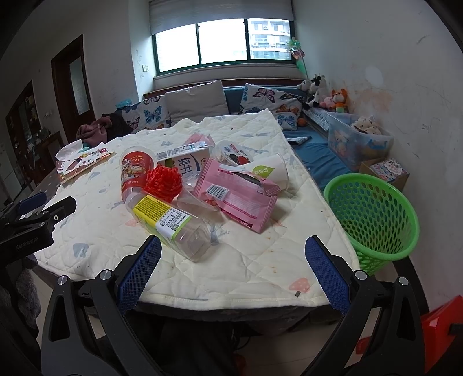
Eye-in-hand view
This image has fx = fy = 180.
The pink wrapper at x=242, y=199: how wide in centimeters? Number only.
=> 7.0
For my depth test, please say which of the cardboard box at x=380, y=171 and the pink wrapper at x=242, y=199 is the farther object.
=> cardboard box
